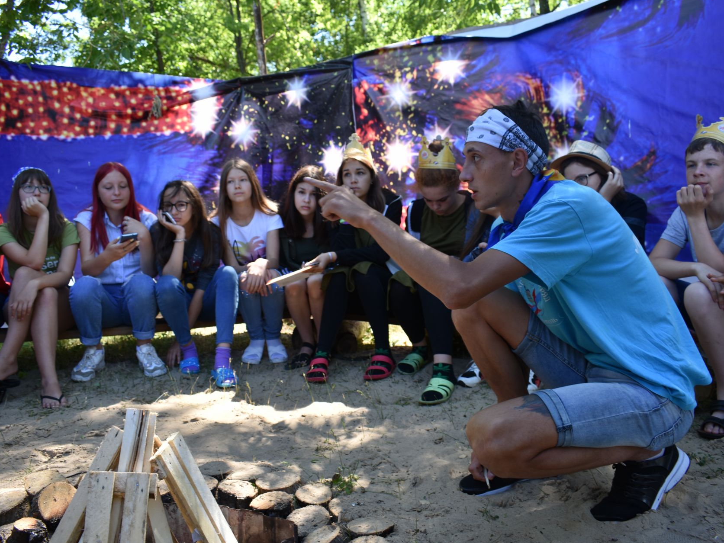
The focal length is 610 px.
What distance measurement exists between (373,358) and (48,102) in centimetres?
349

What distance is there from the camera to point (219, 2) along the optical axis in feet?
37.4

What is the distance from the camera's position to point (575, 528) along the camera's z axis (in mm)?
2199

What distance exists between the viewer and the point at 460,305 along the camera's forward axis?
2070 millimetres

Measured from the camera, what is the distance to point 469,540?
217 centimetres

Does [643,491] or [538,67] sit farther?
[538,67]

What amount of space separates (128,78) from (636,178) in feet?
13.7

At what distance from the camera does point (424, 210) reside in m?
4.36

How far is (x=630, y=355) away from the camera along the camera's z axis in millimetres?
2041

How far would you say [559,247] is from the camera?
1.98m

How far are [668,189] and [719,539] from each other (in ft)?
8.70

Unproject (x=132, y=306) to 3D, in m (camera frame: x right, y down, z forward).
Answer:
(-1.54, 0.23, 4.10)

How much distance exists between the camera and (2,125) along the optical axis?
16.2ft

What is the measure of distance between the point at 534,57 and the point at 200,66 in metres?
8.56

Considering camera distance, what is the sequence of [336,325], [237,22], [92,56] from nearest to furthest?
[336,325], [92,56], [237,22]

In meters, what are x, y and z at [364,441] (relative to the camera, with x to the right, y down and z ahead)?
(0.01, 0.84, 3.02)

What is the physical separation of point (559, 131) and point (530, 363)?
9.16 feet

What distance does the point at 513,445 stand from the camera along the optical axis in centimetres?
195

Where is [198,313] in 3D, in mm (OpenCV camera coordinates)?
(-1176, 300, 4404)

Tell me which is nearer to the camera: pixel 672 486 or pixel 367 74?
pixel 672 486

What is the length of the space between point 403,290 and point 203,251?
1.49 metres

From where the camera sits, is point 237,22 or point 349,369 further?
point 237,22

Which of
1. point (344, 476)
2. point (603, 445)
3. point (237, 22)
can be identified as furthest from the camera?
point (237, 22)
